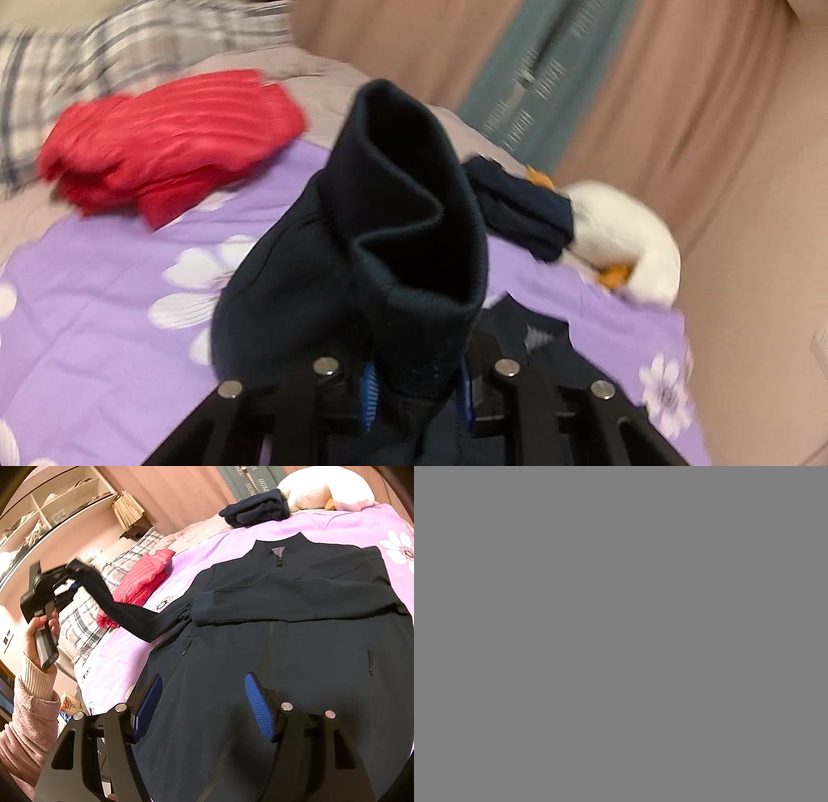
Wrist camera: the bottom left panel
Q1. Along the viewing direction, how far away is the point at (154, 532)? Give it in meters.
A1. The point at (154, 532) sits about 1.248m away.

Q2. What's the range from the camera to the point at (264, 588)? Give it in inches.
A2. Approximately 12.4in.

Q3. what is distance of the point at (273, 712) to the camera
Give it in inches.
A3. About 2.8in from the camera.

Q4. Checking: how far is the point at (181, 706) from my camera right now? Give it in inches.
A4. 9.4in.

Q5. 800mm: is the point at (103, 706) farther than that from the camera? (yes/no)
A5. no

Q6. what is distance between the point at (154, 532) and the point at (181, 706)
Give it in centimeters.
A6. My estimate is 156.1cm.

